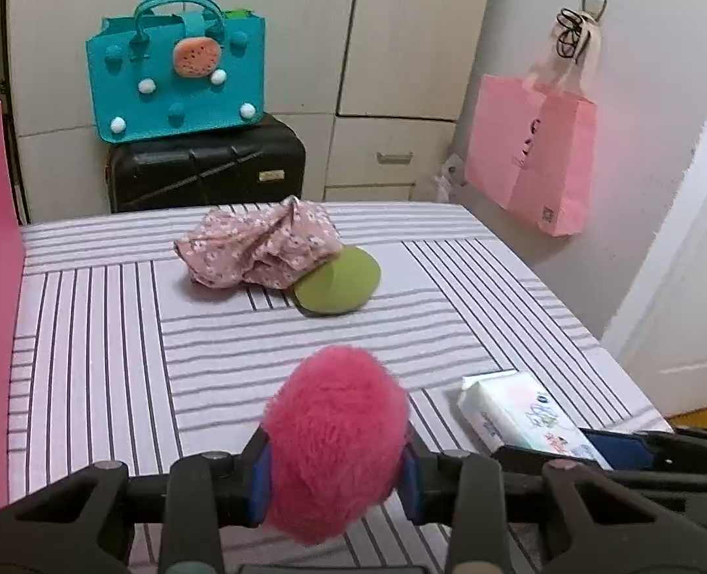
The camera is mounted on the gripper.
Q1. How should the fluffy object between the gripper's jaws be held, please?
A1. Please hold it with a gentle, steady grip, so that it isn't crushed and doesn't slip out.

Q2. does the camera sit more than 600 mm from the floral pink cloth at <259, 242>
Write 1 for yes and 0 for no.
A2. 0

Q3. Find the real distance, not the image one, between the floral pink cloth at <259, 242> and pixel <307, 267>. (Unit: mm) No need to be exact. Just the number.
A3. 31

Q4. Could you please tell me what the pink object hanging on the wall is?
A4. It is a pink bag with handles, hanging from a hook.

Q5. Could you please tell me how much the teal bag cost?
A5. I'm sorry, but the photo doesn't show what the teal bag cost.

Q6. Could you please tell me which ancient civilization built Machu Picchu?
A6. Machu Picchu was built by the Inca civilization in the fifteenth century.

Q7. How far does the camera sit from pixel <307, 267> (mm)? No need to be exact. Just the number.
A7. 267

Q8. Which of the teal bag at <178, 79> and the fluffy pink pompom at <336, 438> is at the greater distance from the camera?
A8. teal bag

